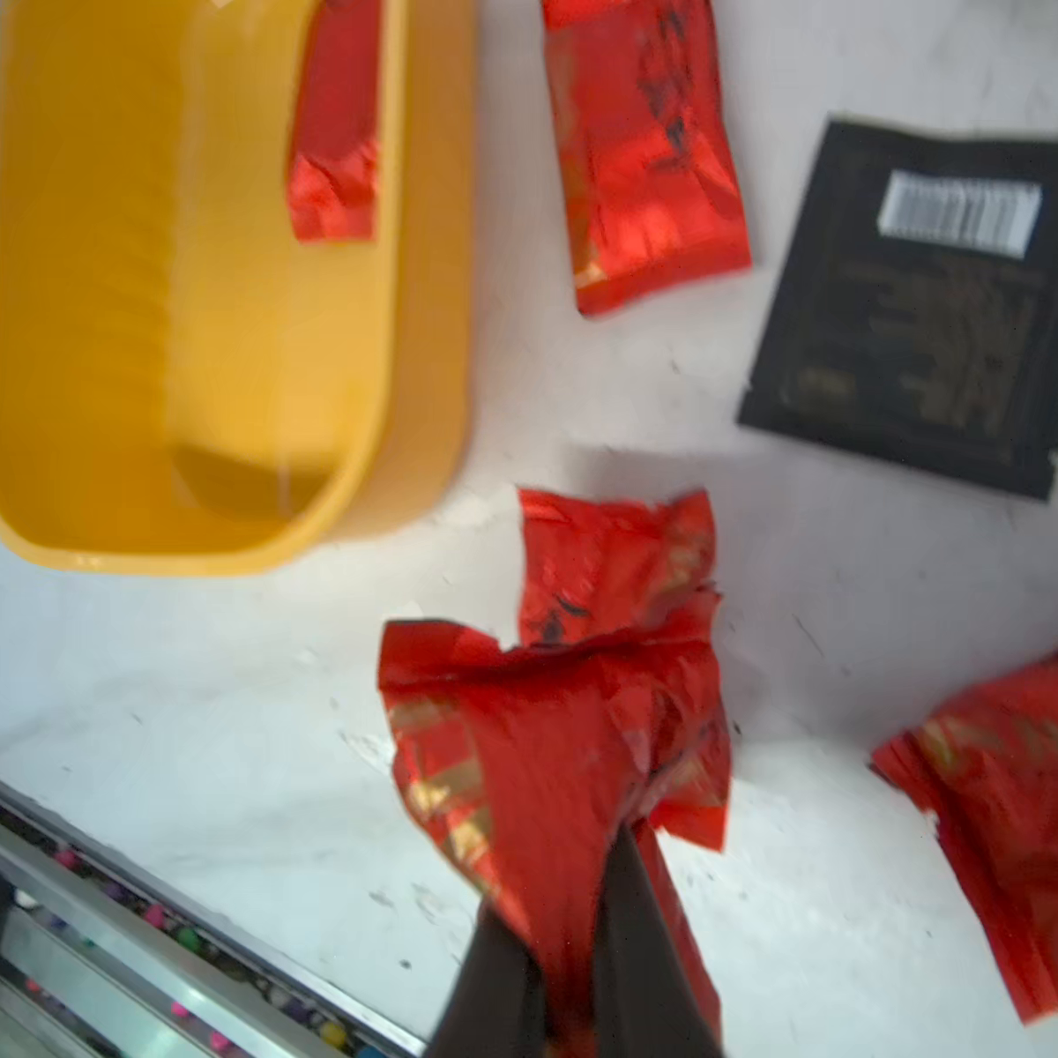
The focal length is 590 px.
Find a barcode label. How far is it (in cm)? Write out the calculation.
Pixel: (957, 211)
Opposite edges: (953, 247), (964, 178)
Span in pixels = √((964 - 953)² + (247 - 178)²) = 70 px
True span ≈ 1.8 cm
Depth = focal length · true span / span in pixels = 590 · 1.8 / 70 = 15.2 cm
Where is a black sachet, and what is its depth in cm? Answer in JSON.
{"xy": [927, 358], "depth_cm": 16.1}
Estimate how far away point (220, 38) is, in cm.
25.2
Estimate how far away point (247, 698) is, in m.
0.232
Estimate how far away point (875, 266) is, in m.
0.166
